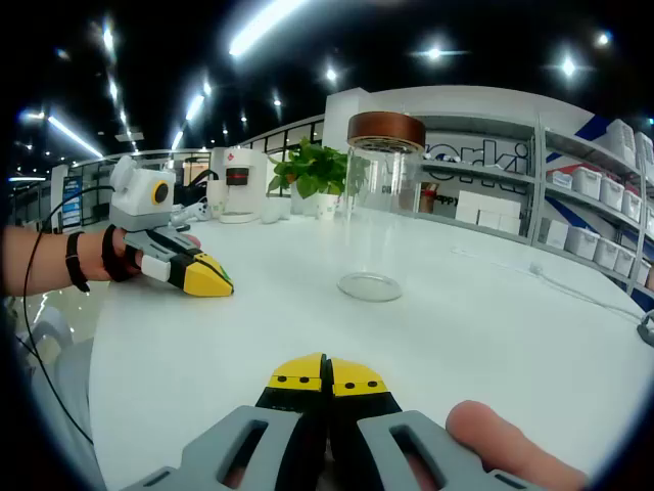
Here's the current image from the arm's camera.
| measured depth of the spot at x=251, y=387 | 4 inches |
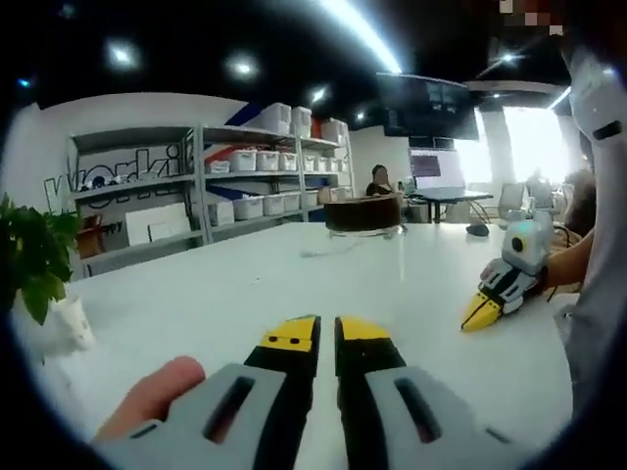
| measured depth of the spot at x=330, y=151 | 150 inches |
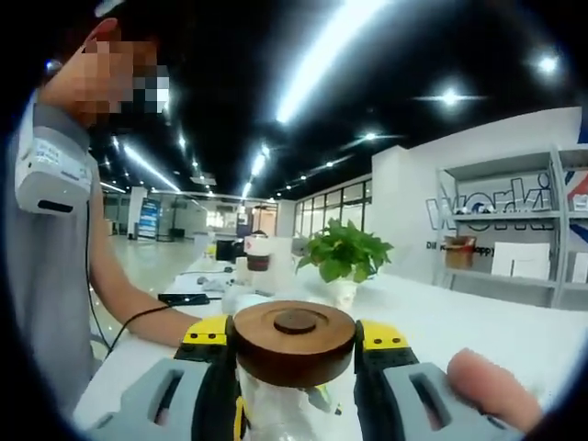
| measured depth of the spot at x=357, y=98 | 86 inches |
